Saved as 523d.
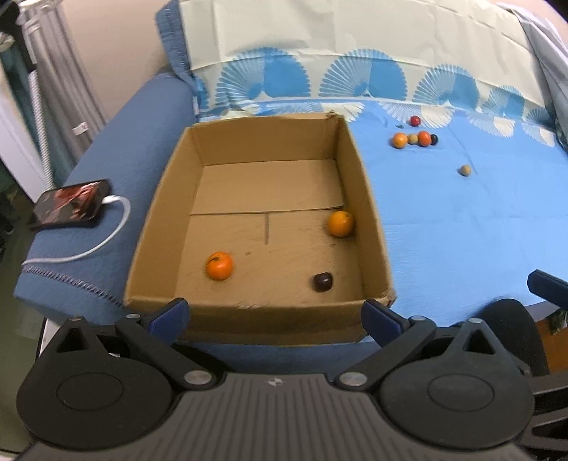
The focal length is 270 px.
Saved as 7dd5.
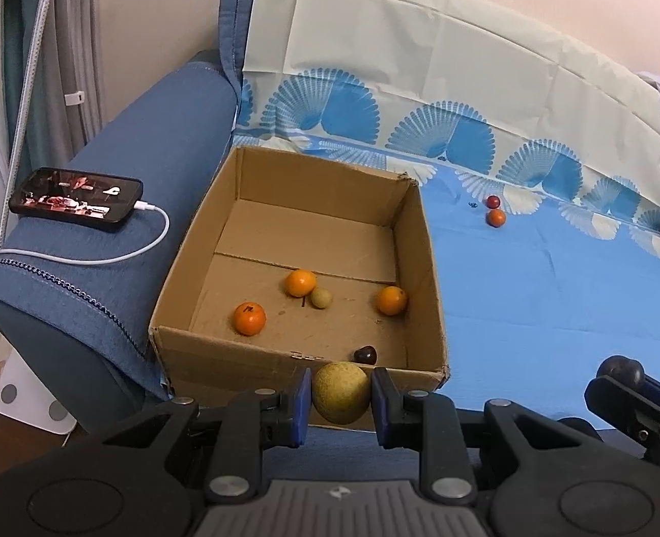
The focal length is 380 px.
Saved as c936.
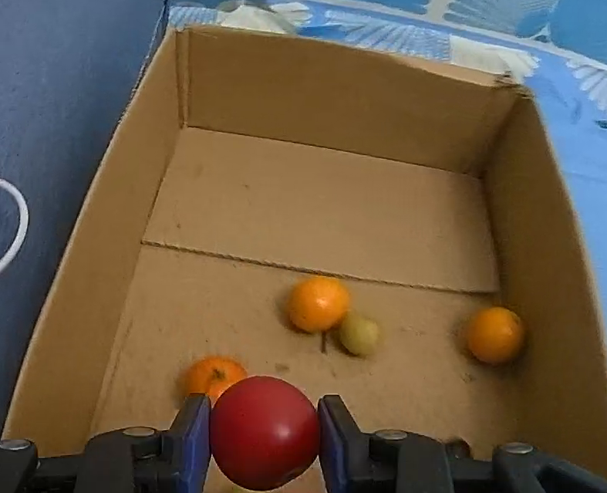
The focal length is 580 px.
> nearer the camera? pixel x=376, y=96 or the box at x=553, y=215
The box at x=553, y=215 is nearer.
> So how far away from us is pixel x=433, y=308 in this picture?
Roughly 40.4 centimeters from the viewpoint.
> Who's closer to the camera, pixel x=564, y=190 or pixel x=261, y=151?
Pixel x=564, y=190 is nearer.
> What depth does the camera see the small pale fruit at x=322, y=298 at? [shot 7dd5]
Its depth is about 48.6 centimeters.
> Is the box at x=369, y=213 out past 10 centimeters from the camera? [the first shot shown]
Yes.
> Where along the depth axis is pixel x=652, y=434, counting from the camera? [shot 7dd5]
Close to 10.5 centimeters.
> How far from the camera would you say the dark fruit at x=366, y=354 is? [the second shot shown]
It's 43.1 centimeters away.
